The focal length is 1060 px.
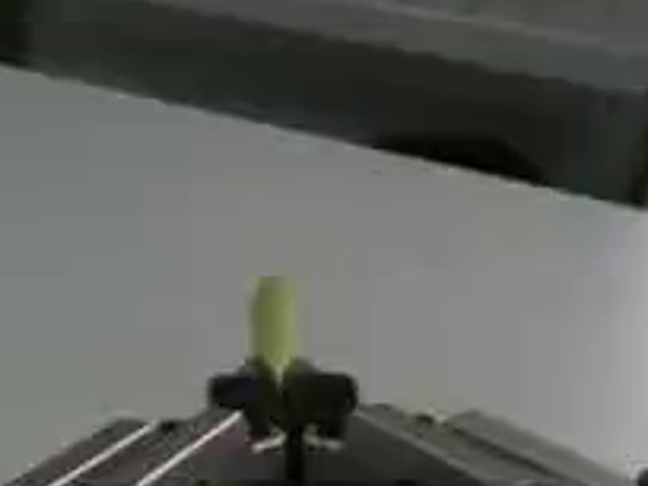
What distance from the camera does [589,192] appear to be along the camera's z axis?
51.19 inches

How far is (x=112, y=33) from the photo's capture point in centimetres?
143.2

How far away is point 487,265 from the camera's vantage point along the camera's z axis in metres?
0.445

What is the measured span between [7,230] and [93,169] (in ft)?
0.225

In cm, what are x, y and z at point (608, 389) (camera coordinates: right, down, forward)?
(9.8, 5.0, 37.7)

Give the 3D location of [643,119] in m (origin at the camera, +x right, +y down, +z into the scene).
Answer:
(0.369, -0.145, 1.242)

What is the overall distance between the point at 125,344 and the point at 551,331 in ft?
0.521

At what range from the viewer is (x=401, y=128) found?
1349 millimetres

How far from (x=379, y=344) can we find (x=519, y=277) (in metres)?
0.079

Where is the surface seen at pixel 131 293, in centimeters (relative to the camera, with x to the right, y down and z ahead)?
(-7.5, 1.9, 40.4)

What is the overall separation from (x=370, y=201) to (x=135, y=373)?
16.4 cm

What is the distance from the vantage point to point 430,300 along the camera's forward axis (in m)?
0.419

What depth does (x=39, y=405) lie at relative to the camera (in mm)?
343

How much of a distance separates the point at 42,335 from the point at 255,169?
0.536 ft

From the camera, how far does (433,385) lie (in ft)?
1.213

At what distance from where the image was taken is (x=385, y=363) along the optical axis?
0.379 metres

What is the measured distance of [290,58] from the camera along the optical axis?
1357 mm
